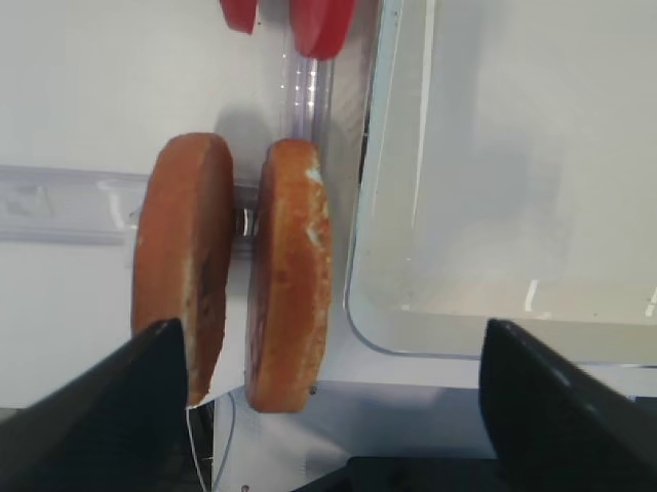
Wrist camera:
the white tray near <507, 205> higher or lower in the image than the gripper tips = higher
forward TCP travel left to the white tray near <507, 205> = 0.124 m
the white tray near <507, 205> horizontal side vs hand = right
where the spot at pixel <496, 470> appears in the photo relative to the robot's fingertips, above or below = below
